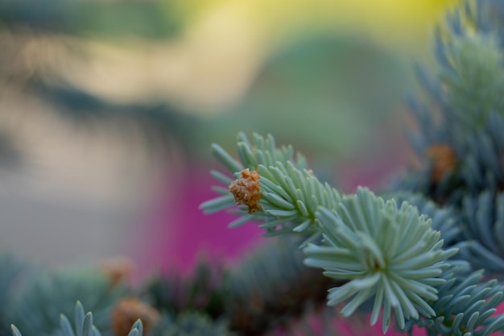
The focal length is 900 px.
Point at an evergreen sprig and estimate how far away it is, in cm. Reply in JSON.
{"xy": [380, 256], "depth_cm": 21.4}
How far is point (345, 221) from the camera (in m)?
0.223
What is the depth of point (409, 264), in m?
0.216
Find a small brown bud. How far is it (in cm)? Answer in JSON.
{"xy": [247, 190], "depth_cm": 23.4}
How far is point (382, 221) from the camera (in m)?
0.213
